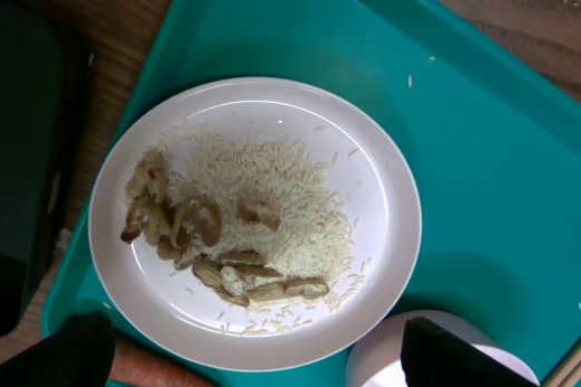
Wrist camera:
<question>How far is the plate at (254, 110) from me, looking through this camera in mm?</question>
<answer>About 191 millimetres.</answer>
<question>Could you tell me how far to the left or right the plate is from the fingers in mm?</question>
<answer>Left 2 millimetres.</answer>
<question>From the wrist camera's point of view, how high or low is the plate relative to the gripper's aim in mm?</question>
<answer>Up 32 millimetres.</answer>
